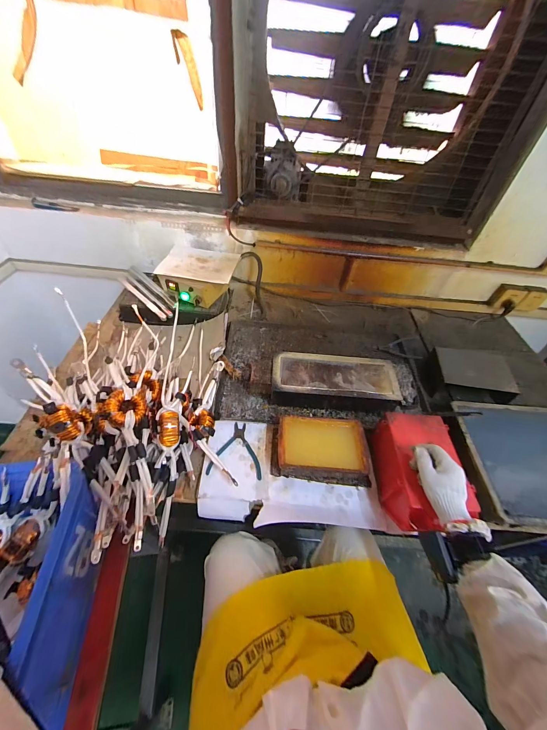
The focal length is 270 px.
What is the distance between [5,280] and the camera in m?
1.07

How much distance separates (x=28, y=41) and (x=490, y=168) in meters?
1.35

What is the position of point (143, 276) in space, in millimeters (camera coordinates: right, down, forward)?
(-497, -338, 1053)

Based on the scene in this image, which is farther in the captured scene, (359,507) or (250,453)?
(250,453)

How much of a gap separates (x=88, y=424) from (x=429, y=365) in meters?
1.00

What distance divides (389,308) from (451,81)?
0.77m

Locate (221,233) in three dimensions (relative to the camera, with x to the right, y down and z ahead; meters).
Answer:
(-0.193, -0.485, 1.011)

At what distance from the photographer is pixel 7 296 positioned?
3.570ft

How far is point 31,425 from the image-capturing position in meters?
0.70

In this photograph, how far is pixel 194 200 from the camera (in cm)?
100.3

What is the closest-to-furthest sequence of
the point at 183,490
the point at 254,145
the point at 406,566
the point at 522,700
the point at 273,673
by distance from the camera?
the point at 522,700
the point at 273,673
the point at 183,490
the point at 254,145
the point at 406,566

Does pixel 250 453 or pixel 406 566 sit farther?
pixel 406 566

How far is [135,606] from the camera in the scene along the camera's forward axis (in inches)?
34.21

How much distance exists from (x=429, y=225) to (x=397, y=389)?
2.114ft

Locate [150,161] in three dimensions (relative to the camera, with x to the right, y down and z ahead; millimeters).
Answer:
(-422, -698, 940)

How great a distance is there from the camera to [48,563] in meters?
0.41

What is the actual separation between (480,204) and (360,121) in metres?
0.48

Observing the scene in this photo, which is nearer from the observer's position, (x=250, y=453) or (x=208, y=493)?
(x=208, y=493)

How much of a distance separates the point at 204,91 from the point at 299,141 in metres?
0.33

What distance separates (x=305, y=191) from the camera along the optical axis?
98.8 cm

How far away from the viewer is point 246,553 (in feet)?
1.99

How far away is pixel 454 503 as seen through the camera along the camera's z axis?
1.546ft

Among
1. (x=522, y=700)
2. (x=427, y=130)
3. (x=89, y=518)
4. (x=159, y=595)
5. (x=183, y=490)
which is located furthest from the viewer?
(x=427, y=130)
